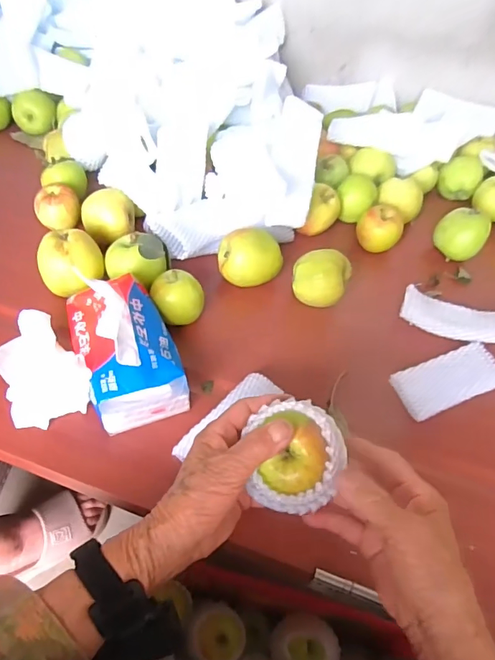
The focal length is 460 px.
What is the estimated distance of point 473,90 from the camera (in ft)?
2.67

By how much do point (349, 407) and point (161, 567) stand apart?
0.895ft

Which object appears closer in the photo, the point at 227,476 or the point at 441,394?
the point at 227,476

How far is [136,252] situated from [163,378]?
0.17m

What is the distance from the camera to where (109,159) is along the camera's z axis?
610 millimetres

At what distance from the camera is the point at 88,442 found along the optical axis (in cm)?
43.6

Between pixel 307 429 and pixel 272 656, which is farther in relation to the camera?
pixel 272 656

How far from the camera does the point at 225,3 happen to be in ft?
2.61

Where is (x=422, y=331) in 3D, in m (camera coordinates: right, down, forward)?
(0.201, 0.007, 0.561)

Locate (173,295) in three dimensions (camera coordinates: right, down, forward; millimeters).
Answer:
(-80, -34, 495)

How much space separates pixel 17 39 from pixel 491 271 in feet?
2.67

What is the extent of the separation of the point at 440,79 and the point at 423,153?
0.598 ft

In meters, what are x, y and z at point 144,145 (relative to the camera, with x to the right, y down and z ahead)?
(-0.135, -0.229, 0.615)

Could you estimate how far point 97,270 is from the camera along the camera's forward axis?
1.725 ft

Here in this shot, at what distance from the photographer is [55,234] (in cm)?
51.1

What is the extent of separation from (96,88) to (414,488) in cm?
68.9

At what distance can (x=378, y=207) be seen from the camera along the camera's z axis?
639mm

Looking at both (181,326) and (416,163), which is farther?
(416,163)

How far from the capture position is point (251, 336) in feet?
1.79

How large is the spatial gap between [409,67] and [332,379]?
566mm

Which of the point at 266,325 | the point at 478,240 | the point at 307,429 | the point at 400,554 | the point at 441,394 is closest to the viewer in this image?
the point at 400,554

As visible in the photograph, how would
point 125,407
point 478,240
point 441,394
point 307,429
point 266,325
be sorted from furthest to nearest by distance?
point 478,240 > point 266,325 > point 441,394 > point 125,407 > point 307,429

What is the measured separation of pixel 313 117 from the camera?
0.64 meters
